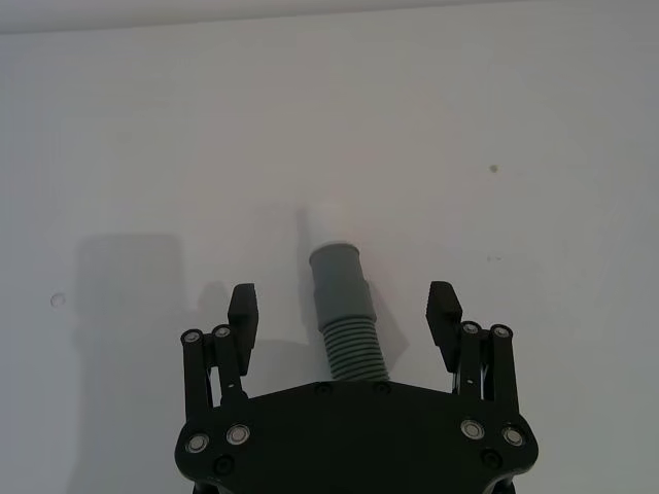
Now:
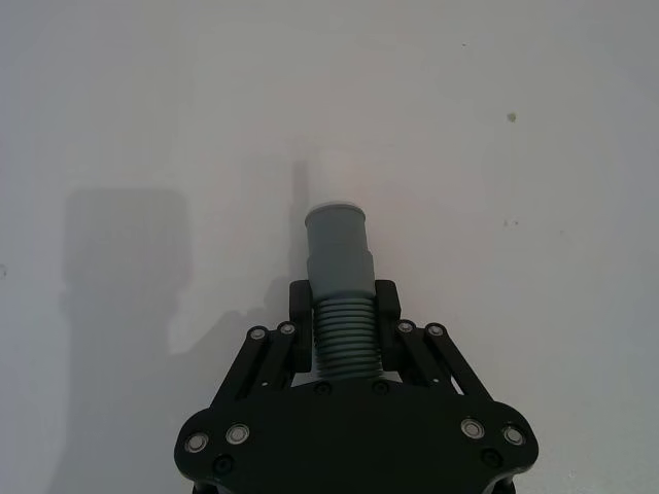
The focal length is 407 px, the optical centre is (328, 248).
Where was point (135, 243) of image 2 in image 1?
[169, 276]
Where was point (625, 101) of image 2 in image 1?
[597, 151]
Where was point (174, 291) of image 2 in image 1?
[202, 317]
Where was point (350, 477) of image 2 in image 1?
on the gripper
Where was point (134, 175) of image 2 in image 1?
[169, 218]
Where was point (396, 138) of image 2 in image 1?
[394, 185]
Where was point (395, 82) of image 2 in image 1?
[393, 137]
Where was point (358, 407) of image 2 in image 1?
on the gripper
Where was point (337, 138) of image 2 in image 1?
[342, 186]
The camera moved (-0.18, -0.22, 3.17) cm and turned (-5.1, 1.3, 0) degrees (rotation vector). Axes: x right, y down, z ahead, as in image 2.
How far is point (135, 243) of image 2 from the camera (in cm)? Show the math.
Match in image 1: (169, 276)
Lens distortion: small
Corrected for the turn = (169, 276) rotated by (5.1, -1.3, 0) degrees = (159, 240)
Parallax in x = 159 - 135 = 24 px
Pixels from centre = 159 - 328 = -169 px
Depth = (focal length * move right - pixels from centre * move ahead) / parallax = (407 * (-0.18) - (-169) * 3.17) / 24 = (-73.26 - (-535.73)) / 24 = 462.47 / 24 = 19.3 cm
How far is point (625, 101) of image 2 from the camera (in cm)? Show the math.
Match in image 1: (597, 151)
Lens distortion: small
Corrected for the turn = (597, 151) rotated by (5.1, -1.3, 0) degrees = (591, 114)
Parallax in x = 591 - 625 = -34 px
Pixels from centre = 591 - 328 = 263 px
Depth = (focal length * move right - pixels from centre * move ahead) / parallax = (407 * (-0.18) - 263 * 3.17) / (-34) = (-73.26 - 833.71) / (-34) = -906.97 / (-34) = 26.7 cm
